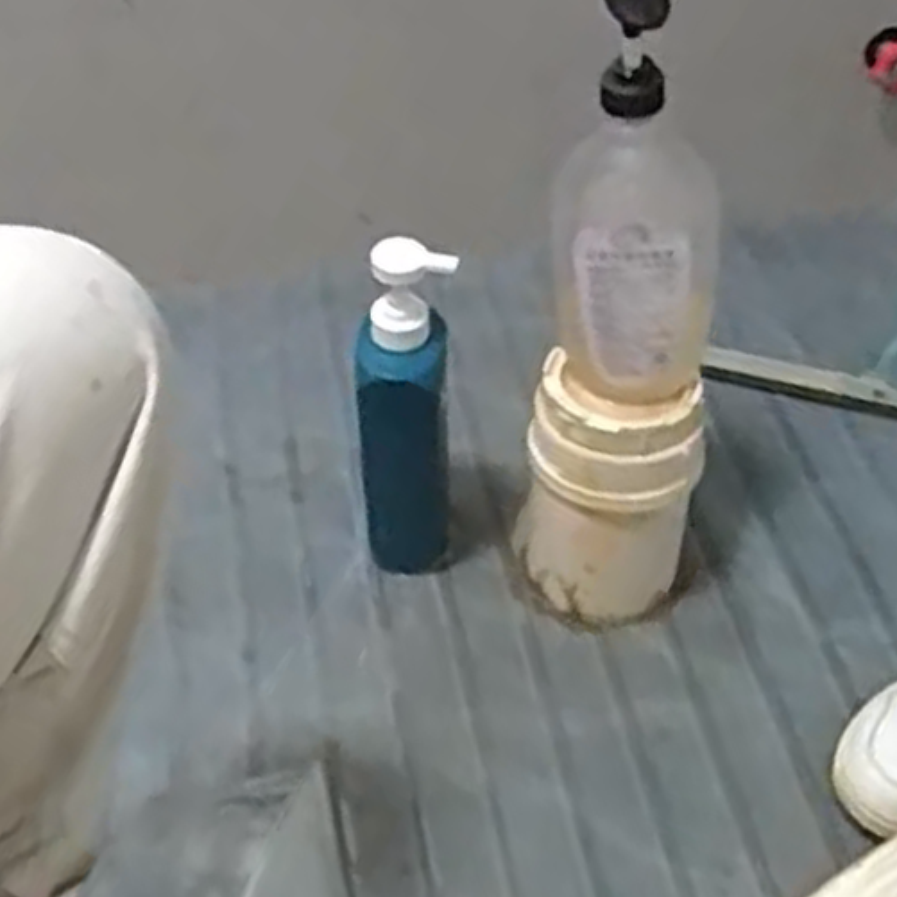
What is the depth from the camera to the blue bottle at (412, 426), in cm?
85.3
